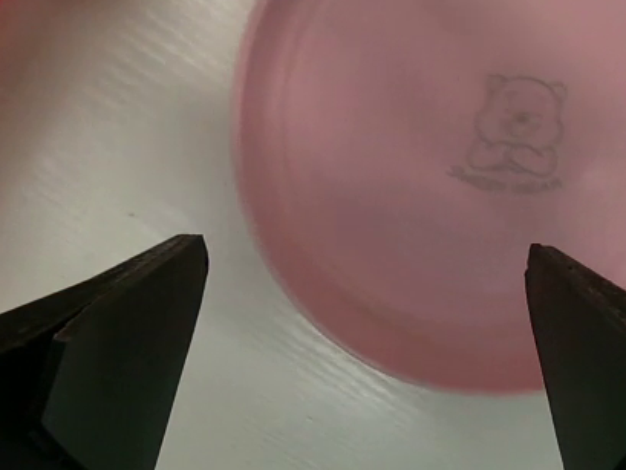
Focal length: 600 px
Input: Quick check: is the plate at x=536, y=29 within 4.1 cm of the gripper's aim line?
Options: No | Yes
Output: No
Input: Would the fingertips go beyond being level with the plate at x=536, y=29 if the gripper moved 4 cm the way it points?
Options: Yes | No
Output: No
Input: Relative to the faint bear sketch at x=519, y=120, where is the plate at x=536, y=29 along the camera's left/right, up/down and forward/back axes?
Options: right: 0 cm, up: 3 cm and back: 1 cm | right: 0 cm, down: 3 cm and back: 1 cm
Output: right: 0 cm, up: 3 cm and back: 1 cm
